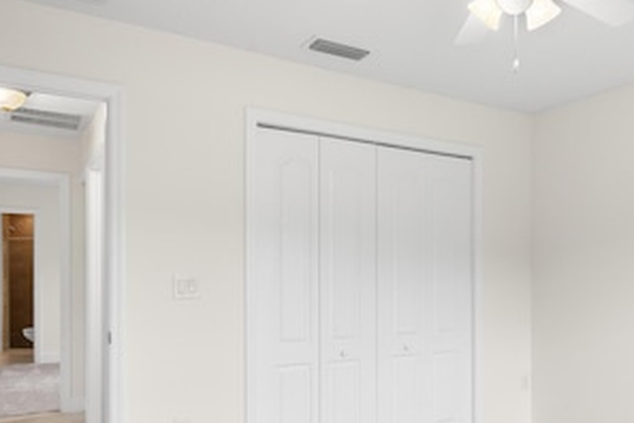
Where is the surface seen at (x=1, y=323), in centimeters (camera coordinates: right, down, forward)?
(-477, 182, 1110)

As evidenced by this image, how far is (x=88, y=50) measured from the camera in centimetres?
350

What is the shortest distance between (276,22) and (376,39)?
0.52m

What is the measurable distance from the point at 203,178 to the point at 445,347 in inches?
76.8

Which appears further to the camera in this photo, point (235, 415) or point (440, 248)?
point (440, 248)

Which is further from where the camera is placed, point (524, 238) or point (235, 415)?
point (524, 238)

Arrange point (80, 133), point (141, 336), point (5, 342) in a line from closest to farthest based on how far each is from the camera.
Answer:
point (141, 336) → point (80, 133) → point (5, 342)

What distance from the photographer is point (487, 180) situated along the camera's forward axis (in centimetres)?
459

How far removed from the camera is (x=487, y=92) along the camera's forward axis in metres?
4.30

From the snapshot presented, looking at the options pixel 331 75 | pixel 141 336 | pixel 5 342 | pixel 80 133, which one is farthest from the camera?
pixel 5 342

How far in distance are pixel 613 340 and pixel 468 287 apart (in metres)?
1.08

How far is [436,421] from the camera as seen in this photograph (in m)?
4.23

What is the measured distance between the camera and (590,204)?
164 inches

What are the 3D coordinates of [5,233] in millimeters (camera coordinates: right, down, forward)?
(-4814, 445, 11549)

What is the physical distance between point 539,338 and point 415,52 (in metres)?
2.30

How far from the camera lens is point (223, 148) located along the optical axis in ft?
12.3

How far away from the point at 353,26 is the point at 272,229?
123 centimetres

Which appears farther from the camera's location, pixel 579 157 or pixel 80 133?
pixel 80 133

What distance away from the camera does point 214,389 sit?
3572 millimetres

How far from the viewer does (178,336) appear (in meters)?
3.53

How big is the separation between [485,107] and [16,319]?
9251 mm

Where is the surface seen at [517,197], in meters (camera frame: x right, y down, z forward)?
(1.52, -0.11, 4.68)

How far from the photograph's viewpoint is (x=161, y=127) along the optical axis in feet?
11.9
